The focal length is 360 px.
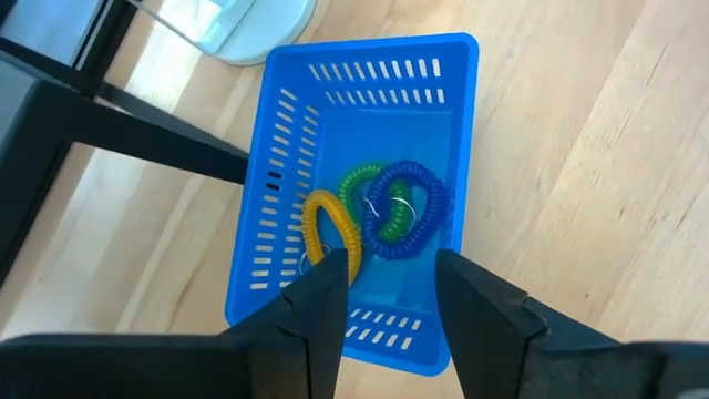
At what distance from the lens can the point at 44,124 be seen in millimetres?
110

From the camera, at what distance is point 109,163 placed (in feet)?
1.026

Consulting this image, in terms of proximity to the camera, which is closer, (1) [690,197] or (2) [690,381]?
(2) [690,381]

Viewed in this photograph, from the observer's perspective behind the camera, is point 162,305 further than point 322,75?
Yes

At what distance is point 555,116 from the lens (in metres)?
0.200

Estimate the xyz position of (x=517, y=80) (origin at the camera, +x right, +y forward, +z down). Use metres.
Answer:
(0.094, 0.210, -0.072)

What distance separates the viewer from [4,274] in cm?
33.4

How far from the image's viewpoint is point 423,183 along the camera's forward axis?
0.206 m

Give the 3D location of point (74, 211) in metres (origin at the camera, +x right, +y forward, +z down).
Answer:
(-0.254, 0.318, 0.007)

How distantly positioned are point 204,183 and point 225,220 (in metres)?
0.037

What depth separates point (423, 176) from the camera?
20.5cm

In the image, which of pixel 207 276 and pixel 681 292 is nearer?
pixel 681 292

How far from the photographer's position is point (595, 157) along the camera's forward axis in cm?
19.0

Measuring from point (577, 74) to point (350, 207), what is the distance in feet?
0.491

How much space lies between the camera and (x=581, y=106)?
0.644 feet

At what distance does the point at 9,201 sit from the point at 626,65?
277 millimetres

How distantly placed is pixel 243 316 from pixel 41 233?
275 millimetres

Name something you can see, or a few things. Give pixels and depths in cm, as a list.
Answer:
- blue basket [366, 122]: 23.5 cm
